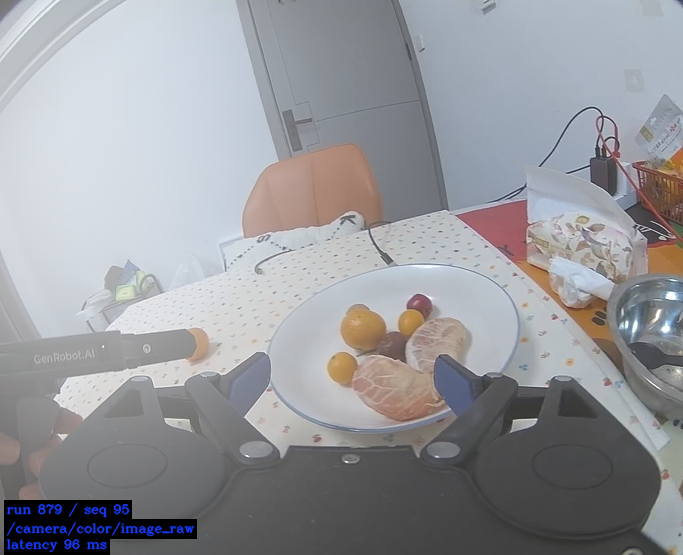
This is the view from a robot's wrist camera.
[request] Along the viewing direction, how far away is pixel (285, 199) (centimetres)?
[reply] 100.3 centimeters
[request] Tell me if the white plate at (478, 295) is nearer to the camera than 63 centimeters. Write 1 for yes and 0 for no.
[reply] 1
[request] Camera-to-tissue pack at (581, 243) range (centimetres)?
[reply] 26.4 centimeters
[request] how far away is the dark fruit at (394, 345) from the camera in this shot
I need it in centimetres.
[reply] 24.9 centimeters
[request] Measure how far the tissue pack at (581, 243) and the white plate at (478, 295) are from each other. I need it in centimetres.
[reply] 13.3 centimeters
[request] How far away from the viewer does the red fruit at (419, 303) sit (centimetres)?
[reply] 28.9 centimeters
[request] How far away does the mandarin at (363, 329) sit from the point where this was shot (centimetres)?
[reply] 26.4 centimeters
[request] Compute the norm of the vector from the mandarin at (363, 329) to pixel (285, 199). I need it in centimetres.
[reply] 83.1 centimeters
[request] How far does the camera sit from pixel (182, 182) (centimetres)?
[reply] 159.8 centimeters
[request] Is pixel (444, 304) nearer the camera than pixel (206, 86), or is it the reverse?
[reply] pixel (444, 304)
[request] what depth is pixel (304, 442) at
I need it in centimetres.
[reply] 21.2 centimeters
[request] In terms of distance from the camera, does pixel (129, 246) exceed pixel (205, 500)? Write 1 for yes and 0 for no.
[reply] 1
